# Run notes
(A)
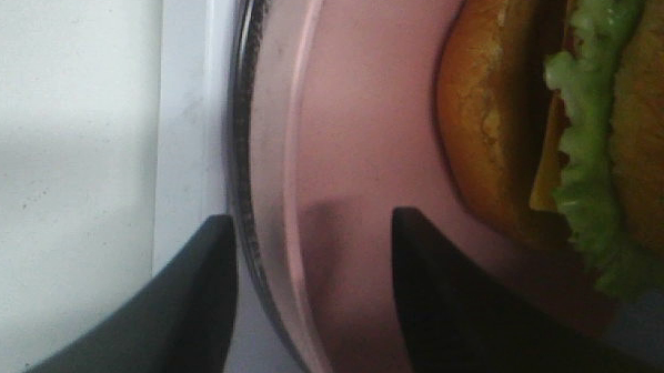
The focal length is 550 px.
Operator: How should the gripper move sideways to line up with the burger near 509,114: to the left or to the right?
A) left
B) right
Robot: B)
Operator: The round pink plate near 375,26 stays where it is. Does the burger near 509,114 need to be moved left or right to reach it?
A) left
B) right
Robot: A)
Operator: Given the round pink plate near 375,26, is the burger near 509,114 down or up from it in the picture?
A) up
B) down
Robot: B)
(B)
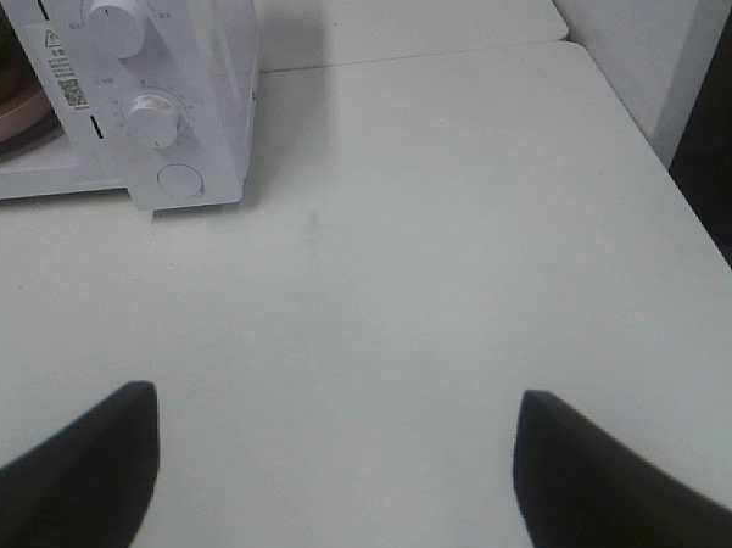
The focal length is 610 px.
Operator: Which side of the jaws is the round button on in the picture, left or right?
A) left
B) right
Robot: A)
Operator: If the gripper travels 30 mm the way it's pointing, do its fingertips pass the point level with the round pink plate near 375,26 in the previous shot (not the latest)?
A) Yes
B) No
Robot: B)
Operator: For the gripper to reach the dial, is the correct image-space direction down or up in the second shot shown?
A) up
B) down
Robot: A)
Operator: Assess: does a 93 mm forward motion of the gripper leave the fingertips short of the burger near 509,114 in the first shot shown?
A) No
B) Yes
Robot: A)
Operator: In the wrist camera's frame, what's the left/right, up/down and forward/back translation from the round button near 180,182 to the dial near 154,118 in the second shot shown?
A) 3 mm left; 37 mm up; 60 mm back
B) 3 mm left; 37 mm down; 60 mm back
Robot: A)
